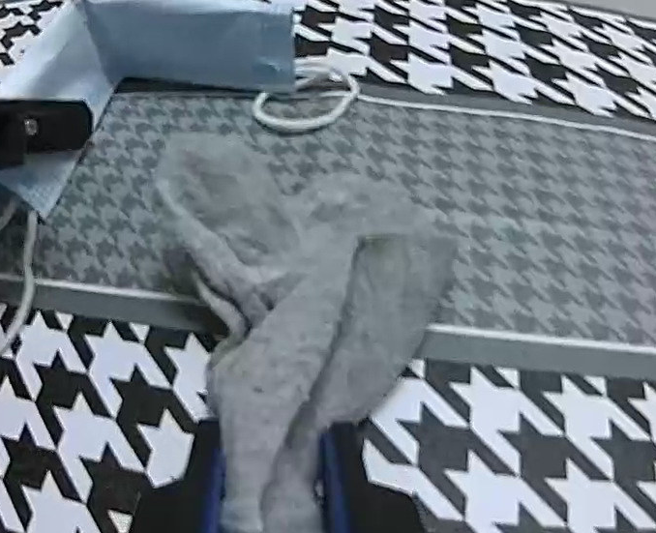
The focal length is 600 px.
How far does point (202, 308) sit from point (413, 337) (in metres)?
0.058

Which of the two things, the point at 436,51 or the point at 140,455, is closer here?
the point at 140,455

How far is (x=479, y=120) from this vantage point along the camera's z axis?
0.217 meters

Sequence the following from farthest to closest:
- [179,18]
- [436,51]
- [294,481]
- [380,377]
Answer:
[436,51] > [179,18] > [380,377] > [294,481]

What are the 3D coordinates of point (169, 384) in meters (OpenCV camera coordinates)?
(-0.040, 0.030, 0.144)

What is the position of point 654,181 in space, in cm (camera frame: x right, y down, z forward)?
(12.2, -3.2, 19.5)

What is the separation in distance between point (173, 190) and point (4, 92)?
0.081 metres

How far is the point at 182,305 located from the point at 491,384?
0.085 m

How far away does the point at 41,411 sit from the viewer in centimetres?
13.7

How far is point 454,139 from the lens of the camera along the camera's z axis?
0.687ft

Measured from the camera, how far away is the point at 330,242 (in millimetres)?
148

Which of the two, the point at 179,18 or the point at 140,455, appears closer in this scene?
the point at 140,455

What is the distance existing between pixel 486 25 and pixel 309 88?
0.109m

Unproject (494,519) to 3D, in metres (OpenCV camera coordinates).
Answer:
(0.038, 0.055, 0.119)

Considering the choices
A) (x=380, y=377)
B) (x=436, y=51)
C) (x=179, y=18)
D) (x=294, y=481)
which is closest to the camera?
(x=294, y=481)

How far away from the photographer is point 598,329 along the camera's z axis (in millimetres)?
153

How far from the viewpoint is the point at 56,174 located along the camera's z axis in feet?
0.621

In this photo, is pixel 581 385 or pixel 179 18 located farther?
pixel 179 18

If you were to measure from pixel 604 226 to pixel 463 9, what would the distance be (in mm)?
163

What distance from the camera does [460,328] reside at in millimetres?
154

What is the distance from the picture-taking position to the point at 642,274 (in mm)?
165

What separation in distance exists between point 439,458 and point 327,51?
0.615 feet

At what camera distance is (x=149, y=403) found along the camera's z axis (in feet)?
0.459
